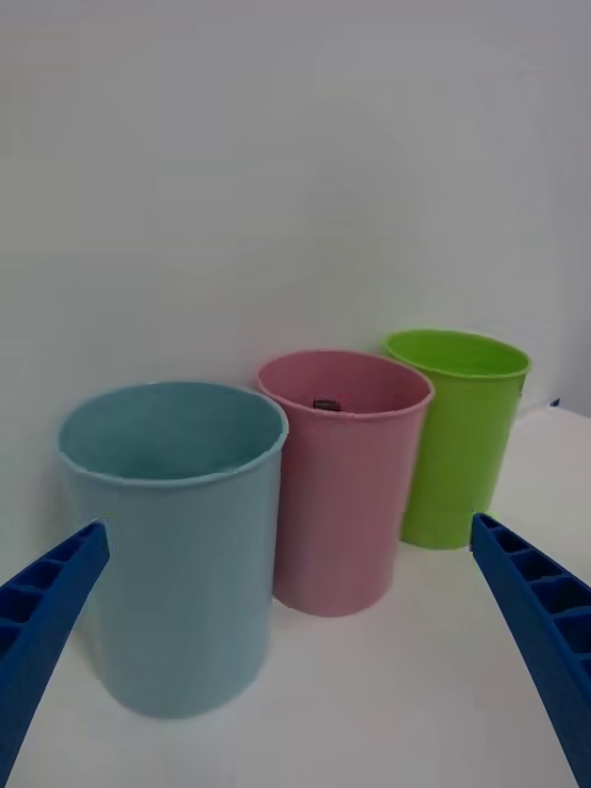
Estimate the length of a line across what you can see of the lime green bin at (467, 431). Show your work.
Physical span ≈ 26.2 cm
Edge pixels: (458, 333), (458, 547)
Apparent span = 547 - 333 = 214 px
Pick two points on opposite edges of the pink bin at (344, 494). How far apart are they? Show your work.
Physical span ≈ 26.4 cm
Edge pixels: (345, 351), (345, 613)
Apparent span = 613 - 351 = 262 px
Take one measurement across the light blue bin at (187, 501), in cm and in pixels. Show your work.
Physical span ≈ 26.1 cm
Edge pixels: (164, 382), (217, 704)
Apparent span = sqrt((217 - 164)^2 + (704 - 382)^2) = 326 px
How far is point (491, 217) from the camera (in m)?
0.651
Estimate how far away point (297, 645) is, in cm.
43.5
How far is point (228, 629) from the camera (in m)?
0.352
